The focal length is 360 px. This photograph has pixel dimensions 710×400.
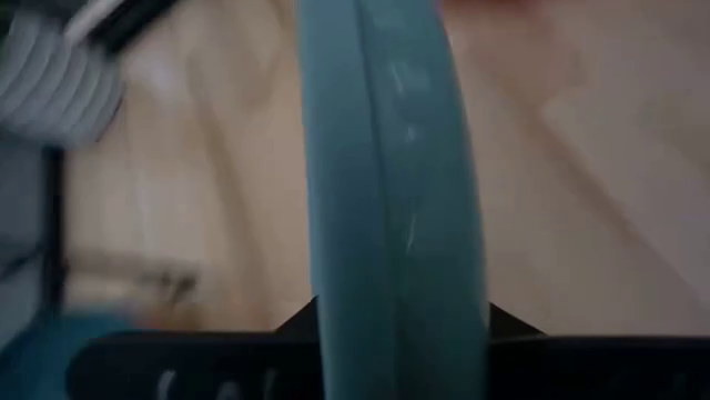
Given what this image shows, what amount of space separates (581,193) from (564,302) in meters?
0.070

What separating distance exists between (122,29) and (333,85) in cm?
66.2

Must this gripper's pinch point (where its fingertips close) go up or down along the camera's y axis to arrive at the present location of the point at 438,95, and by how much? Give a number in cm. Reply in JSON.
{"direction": "up", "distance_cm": 3.9}

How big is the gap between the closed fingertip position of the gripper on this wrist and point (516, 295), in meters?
0.153

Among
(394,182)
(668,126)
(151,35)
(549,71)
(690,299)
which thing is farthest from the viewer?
(151,35)

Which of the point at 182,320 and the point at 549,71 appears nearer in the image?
the point at 549,71

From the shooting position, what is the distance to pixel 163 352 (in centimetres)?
3.4

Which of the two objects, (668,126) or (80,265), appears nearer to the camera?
(668,126)

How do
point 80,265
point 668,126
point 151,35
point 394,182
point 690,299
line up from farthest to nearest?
point 151,35, point 80,265, point 668,126, point 690,299, point 394,182

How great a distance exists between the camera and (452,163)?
0.065 metres

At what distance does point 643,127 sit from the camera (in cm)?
22.3

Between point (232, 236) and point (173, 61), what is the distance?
11.47 inches

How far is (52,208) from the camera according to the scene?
484 mm

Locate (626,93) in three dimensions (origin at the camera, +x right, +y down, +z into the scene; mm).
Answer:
(176, -72, 233)

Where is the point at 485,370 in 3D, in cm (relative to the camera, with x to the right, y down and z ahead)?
(1.8, 2.4, 5.1)

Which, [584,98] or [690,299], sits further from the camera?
[584,98]

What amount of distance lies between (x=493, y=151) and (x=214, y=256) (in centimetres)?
26.1

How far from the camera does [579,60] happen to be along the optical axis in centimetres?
25.2

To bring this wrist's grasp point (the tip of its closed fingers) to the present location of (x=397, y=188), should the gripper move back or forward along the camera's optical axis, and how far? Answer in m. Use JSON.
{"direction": "back", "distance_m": 0.049}

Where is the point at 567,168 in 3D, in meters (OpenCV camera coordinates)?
(0.138, -0.023, 0.235)

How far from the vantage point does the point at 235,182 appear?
35.6 cm

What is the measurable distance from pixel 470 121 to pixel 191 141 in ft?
1.006

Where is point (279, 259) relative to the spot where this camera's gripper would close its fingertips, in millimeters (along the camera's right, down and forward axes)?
(-78, 29, 198)

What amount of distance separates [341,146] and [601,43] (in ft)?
0.902

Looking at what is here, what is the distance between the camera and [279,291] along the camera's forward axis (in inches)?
11.74

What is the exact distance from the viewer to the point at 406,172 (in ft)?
0.202

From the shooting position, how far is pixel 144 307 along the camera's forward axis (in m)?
0.356
